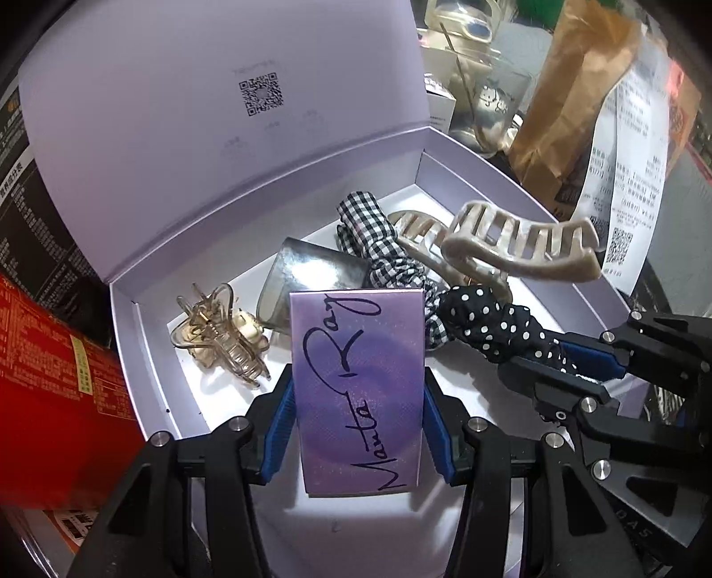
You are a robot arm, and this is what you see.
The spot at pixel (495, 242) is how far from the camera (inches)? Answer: 4.4
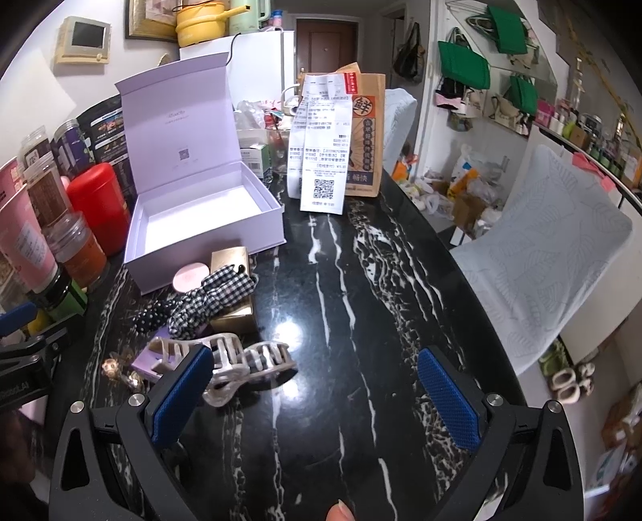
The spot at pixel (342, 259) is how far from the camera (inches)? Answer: 13.1
